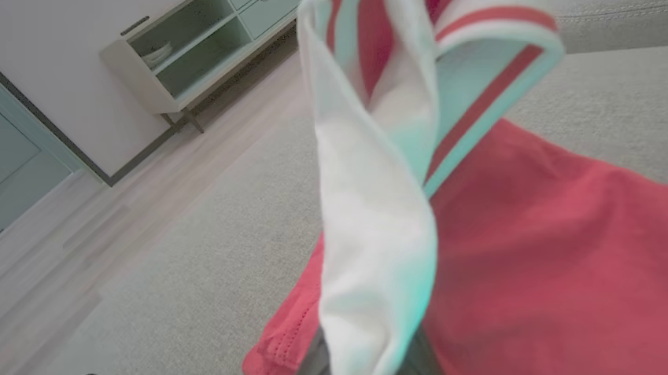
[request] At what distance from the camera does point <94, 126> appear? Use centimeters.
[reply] 206.5
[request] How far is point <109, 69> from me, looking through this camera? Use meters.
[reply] 2.071
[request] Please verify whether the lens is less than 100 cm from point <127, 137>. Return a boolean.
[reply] false
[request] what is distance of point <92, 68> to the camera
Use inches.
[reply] 79.8
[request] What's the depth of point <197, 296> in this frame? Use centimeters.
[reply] 28.9
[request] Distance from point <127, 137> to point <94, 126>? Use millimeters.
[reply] 151
